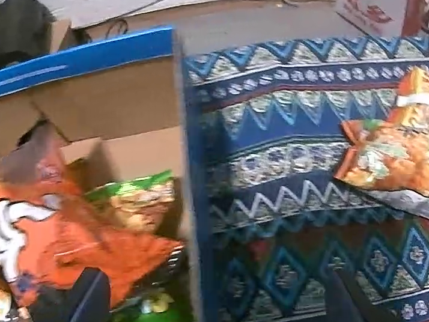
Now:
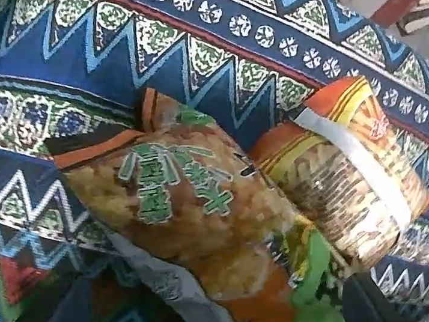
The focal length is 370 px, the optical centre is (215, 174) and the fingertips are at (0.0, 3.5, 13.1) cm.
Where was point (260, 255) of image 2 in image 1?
out of view
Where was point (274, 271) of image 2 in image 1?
out of view
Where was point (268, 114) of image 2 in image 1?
[382, 111]
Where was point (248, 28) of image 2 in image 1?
[348, 74]
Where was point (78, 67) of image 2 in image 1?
[285, 126]
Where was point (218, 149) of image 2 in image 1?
[389, 133]
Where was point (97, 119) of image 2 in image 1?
[309, 145]
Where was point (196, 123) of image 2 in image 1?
[374, 126]
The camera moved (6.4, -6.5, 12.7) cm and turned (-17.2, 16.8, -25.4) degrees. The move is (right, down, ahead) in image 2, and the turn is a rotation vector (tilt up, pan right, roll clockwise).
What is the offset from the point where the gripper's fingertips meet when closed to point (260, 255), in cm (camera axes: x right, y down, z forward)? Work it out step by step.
Same point in image 1: out of view, so can't triangulate
Estimated depth ≈ 13.0 cm
Right of the camera = (x - centre x) * depth / focal length = (260 - 215) * 13.0 / 370 = 1.6 cm
Down from the camera = (y - centre y) * depth / focal length = (255 - 174) * 13.0 / 370 = 2.8 cm
From the fingertips = (right, down, depth) - fingertips = (1.6, 2.8, 13.0) - (0.0, 3.5, 13.1) = (1.6, -0.7, -0.1) cm
Between the fingers? yes
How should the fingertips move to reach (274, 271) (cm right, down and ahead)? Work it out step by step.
Same point in image 1: out of view, so can't triangulate
Estimated depth ≈ 12.9 cm
Right of the camera ≈ 2.2 cm
Down from the camera ≈ 3.5 cm
From the fingertips = (right, down, depth) - fingertips = (2.2, 3.5, 12.9) - (0.0, 3.5, 13.1) = (2.2, 0.0, -0.2) cm
Between the fingers? maybe
